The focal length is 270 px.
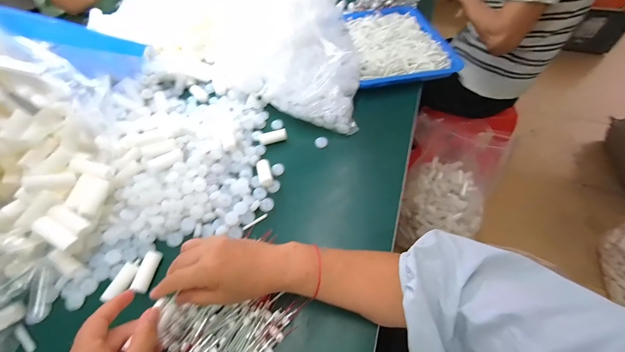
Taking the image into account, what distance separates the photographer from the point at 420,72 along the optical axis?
1.830 ft

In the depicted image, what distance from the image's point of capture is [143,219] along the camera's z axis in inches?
15.41

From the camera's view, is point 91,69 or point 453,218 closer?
point 91,69

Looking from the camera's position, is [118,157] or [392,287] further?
[118,157]

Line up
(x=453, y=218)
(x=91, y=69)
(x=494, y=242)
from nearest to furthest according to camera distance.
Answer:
1. (x=91, y=69)
2. (x=453, y=218)
3. (x=494, y=242)

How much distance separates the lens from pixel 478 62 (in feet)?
2.566

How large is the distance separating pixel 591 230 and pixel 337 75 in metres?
1.353

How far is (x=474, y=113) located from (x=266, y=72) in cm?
70.9

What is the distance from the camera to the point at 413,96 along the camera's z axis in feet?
1.930

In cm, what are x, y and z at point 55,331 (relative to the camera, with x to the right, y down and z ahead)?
(-32.1, 19.5, 33.2)

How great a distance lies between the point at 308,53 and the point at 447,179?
702mm

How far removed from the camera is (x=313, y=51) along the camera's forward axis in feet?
1.755

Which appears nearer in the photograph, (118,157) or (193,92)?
(118,157)

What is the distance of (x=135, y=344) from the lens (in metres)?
0.232

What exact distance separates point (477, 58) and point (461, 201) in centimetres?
44.7

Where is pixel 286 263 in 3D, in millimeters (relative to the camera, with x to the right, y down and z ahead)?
(-28, 95, 289)

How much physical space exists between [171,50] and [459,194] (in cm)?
95.7

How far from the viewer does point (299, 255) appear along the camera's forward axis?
0.986 ft

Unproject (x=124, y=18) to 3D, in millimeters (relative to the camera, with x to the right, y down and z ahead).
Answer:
(-466, -389, 659)

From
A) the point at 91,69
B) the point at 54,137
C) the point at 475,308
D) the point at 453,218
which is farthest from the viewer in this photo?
the point at 453,218

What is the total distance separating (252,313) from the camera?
1.037 ft

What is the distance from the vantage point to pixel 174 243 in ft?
1.279

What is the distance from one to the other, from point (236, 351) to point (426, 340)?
0.675ft
